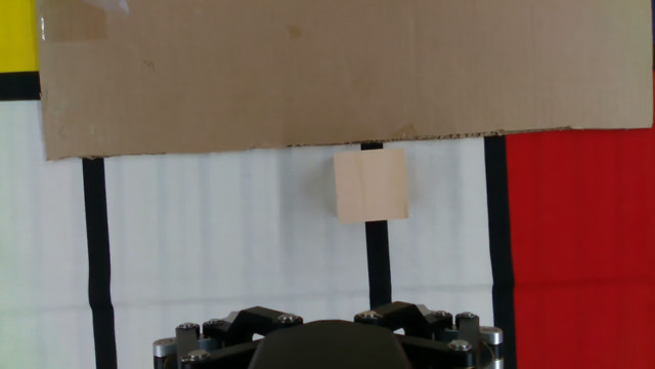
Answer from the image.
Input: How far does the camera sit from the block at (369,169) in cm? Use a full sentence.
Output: The block at (369,169) appears at a camera distance of 39.0 cm.
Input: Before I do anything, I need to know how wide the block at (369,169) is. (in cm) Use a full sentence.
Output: The width of the block at (369,169) is 5.9 cm.
